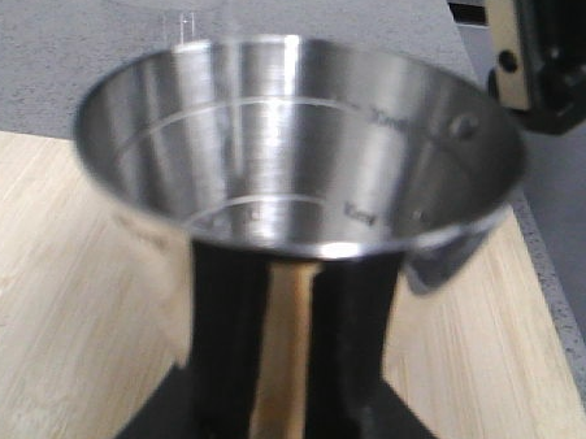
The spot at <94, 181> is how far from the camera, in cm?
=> 8.6 centimeters
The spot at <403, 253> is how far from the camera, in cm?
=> 6.3 centimeters
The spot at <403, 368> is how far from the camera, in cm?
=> 22.3 centimeters
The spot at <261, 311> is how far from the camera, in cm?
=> 6.4 centimeters
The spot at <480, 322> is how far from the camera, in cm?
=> 24.4 centimeters
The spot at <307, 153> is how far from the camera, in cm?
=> 13.1 centimeters
